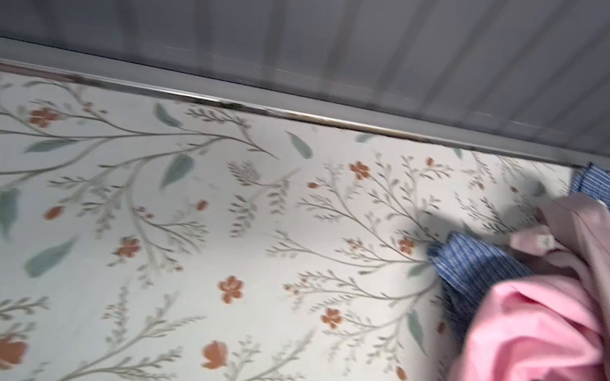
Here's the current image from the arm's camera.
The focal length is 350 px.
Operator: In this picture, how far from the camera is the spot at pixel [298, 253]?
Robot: 26.7 centimeters.
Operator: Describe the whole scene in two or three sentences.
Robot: A white surface with a print of orange flowers, green leaves and thin brown branches fills most of the view. A bunched pile of bright pink, dusty pink and blue fabric sits at the lower right. A grey panel with darker stripes runs across the top, with a pale strip along its lower edge.
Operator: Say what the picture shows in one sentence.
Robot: Pink and blue fabric items lie bunched up at the right side of a white surface printed with flowers and leaves, next to a grey panel.
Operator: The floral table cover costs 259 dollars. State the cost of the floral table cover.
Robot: 259 dollars
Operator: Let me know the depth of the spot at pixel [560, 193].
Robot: 35.9 centimeters.
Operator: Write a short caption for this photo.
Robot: Clothes on a floral-patterned surface
